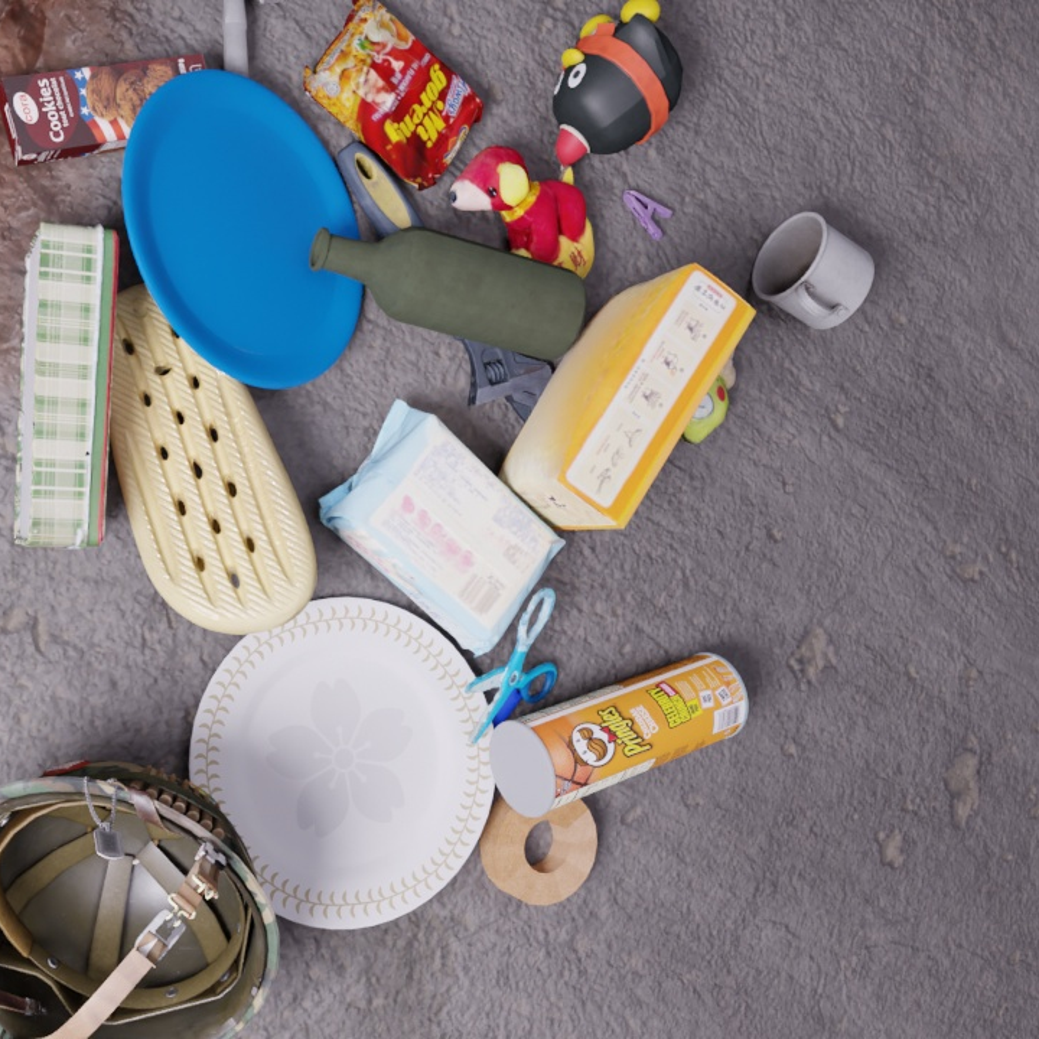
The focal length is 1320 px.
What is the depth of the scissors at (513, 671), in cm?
103.5
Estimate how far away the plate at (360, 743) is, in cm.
98.9
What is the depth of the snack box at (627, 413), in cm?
100.9
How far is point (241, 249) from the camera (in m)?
0.921
